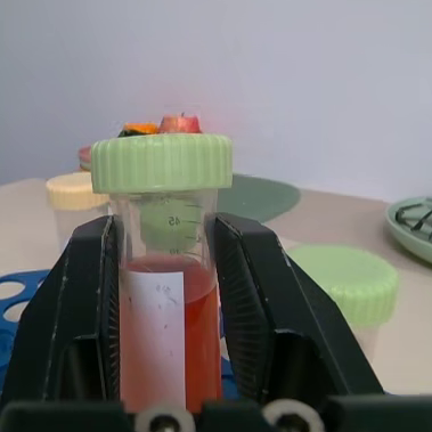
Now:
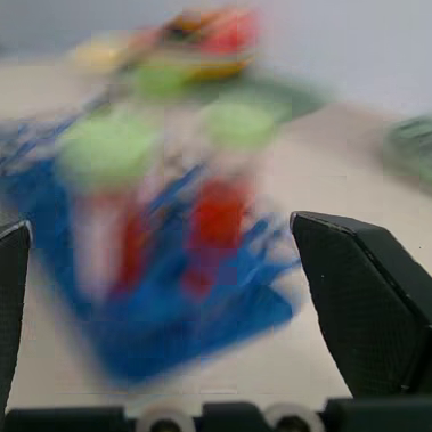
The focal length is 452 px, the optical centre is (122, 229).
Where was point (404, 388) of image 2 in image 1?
on the gripper
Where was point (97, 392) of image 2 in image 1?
out of view
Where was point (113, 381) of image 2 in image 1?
out of view
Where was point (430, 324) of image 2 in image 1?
on the gripper
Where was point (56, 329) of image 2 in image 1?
out of view
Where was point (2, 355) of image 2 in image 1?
on the gripper
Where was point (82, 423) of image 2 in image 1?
on the gripper
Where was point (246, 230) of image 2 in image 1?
hidden
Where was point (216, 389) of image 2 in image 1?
out of view
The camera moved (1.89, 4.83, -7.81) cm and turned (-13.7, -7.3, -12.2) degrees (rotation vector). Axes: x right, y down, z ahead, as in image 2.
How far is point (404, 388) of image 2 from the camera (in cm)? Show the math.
Match in image 1: it moves with the camera, so can't triangulate
Estimated depth ≈ 6.6 cm
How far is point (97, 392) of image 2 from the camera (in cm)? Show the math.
Match in image 1: out of view, so can't triangulate
Estimated depth ≈ 20.8 cm
